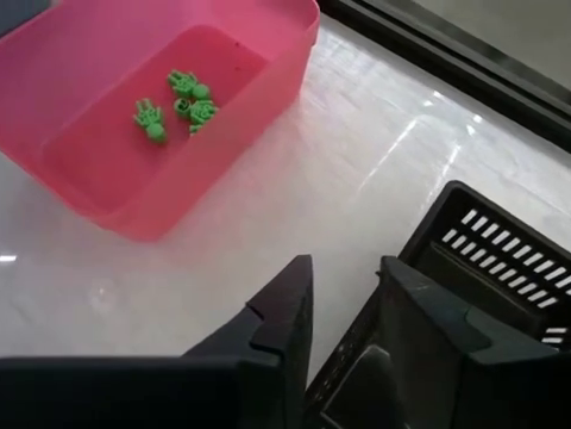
[INFO] the pink bin near 46,89 lateral displacement: Left by 18.3 cm
[INFO] tool-frame up/down offset to the pink bin near 46,89: Up by 4.2 cm
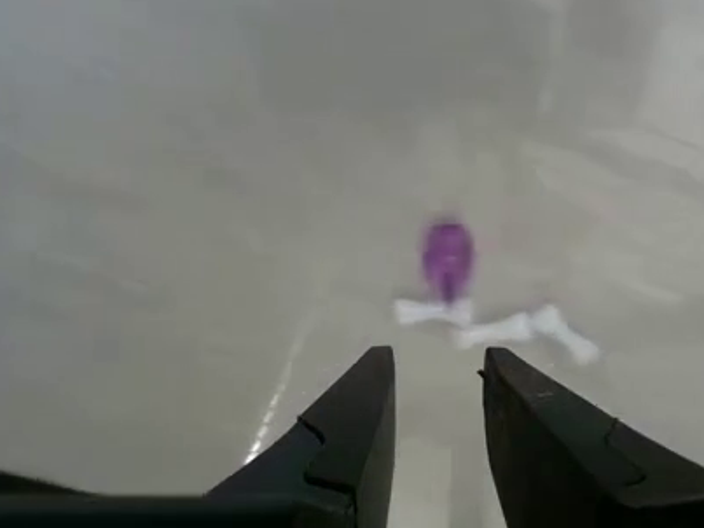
[INFO] the small white bone near 549,324 lateral displacement: Right by 3.7 cm
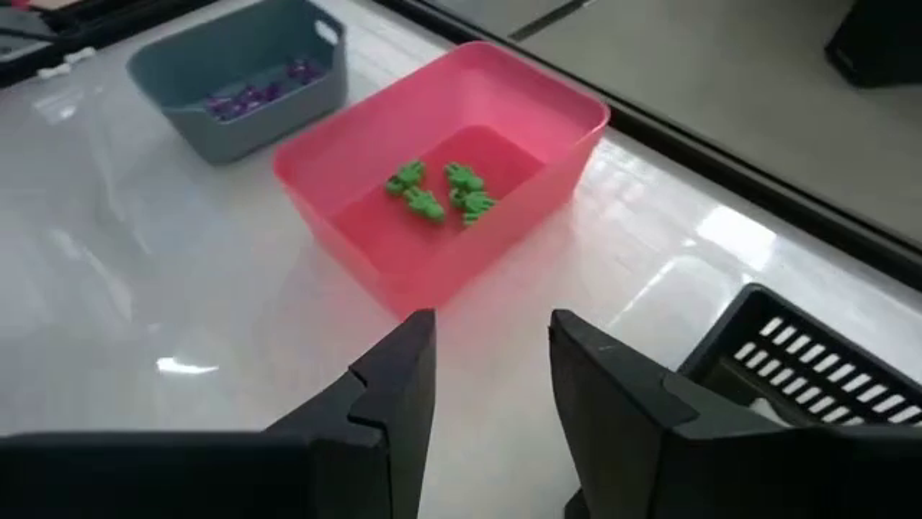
[INFO] the black basket near 770,355 lateral displacement: Right by 15.3 cm
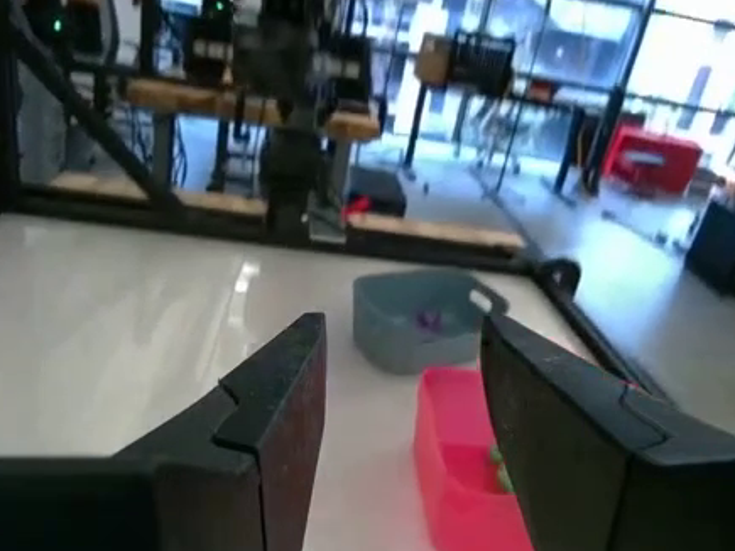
[INFO] the pink bin near 472,514 lateral displacement: Right by 5.2 cm
